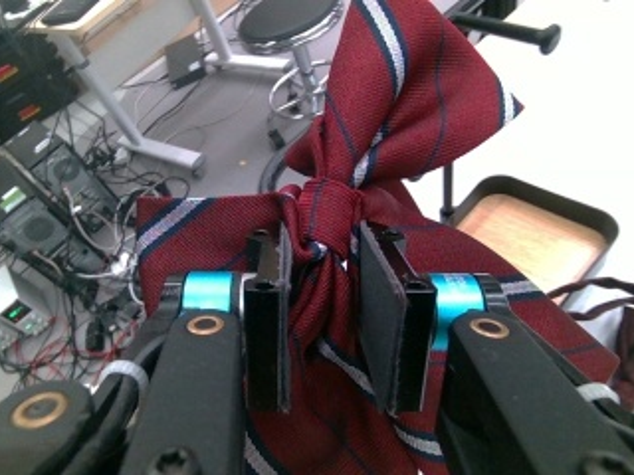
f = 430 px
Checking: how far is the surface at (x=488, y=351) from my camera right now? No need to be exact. 0.06 m
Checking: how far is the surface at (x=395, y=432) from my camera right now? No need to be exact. 0.09 m
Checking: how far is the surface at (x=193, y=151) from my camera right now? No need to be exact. 1.68 m
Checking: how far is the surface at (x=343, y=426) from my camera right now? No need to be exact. 0.09 m
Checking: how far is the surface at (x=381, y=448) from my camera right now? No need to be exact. 0.09 m
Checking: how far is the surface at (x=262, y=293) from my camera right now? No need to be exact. 0.07 m
